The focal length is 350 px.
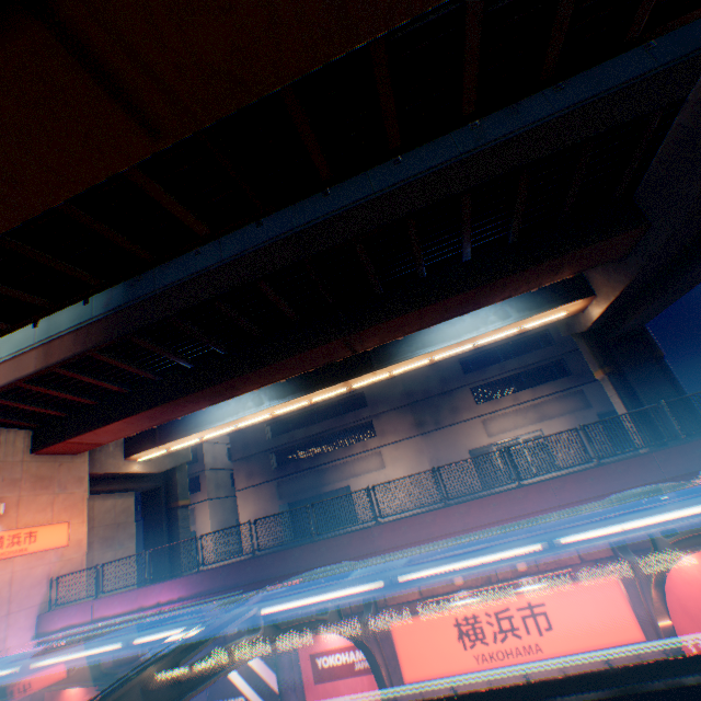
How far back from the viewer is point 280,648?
38.6 ft

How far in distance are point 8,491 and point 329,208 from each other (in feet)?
59.8

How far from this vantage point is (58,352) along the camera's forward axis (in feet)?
43.0

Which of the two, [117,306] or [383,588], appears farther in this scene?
[117,306]

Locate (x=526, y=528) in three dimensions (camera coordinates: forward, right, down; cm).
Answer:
(754, 378, 383)

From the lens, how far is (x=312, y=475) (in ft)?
113

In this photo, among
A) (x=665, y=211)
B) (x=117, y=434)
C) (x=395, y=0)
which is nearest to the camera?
(x=395, y=0)

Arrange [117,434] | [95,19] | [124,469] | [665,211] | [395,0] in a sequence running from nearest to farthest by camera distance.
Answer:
[95,19], [395,0], [665,211], [117,434], [124,469]

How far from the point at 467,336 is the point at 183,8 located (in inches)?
638

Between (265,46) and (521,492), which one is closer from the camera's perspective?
(265,46)

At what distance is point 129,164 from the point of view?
562cm

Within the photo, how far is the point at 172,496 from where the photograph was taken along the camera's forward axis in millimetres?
25172

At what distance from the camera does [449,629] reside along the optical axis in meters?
10.4

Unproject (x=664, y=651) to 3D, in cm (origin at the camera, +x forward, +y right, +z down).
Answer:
(852, 762, 730)

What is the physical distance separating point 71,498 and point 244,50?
70.0ft

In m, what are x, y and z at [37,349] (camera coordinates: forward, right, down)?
(13.48, -12.03, -0.02)

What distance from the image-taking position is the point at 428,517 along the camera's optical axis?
38.4 ft

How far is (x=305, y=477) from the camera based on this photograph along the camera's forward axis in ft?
114

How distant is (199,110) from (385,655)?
44.2ft

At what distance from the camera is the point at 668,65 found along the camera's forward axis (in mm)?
9617

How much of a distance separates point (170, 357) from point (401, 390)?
23643 millimetres

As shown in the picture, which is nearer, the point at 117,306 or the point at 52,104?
the point at 52,104

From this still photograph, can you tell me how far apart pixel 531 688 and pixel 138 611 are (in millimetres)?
16963
